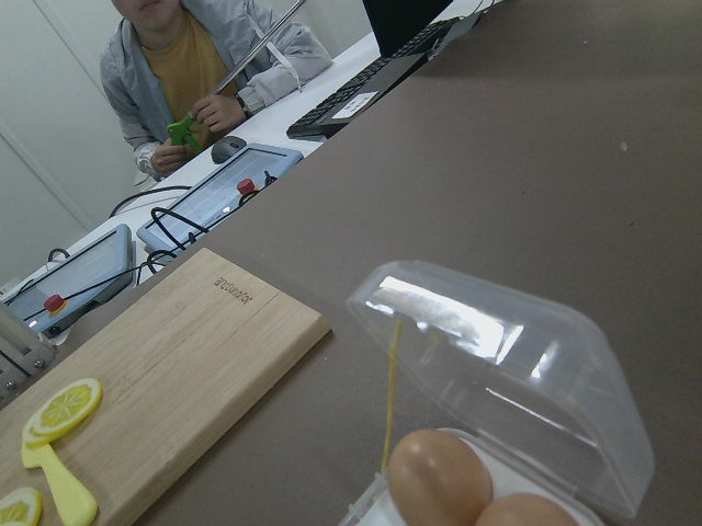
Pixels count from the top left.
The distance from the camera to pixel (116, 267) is 89.0cm.
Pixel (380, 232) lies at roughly 46.9cm from the camera.
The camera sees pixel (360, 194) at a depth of 54.2cm.
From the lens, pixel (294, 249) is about 51.5cm away.
